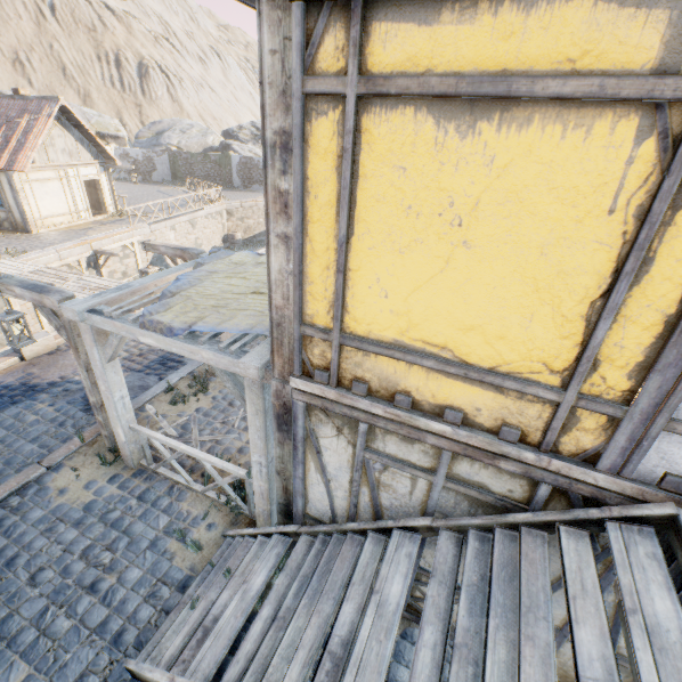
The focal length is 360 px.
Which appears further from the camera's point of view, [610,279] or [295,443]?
[295,443]

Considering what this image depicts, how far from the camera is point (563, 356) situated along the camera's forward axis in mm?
2502

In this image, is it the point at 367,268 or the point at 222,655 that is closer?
the point at 367,268

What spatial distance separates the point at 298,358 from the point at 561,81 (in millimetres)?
2601

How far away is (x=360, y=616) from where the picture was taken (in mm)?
3051

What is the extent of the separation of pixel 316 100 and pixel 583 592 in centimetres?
365

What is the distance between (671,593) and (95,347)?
6222mm

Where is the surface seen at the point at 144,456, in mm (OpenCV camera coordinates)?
(-3454, 2034, 6271)

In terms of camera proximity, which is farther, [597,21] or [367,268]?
[367,268]

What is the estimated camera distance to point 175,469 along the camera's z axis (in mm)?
6210

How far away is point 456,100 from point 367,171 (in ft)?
2.11

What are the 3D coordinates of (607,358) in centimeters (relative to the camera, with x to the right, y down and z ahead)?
(172, 12, 240)

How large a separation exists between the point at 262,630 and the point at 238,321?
321 cm

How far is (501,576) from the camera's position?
2.71 metres

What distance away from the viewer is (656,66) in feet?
5.86

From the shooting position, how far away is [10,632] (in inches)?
159

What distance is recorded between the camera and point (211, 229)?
91.0ft

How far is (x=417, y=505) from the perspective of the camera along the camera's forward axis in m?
3.61

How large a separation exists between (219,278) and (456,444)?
4.24 m

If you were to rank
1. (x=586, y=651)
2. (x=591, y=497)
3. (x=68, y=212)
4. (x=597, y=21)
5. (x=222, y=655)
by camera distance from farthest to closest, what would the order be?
(x=68, y=212) > (x=222, y=655) > (x=591, y=497) > (x=586, y=651) > (x=597, y=21)

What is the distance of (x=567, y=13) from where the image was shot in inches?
71.9

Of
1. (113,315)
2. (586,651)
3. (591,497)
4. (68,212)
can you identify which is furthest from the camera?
(68,212)

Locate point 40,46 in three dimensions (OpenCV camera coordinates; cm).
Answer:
(-4281, -4187, 5191)
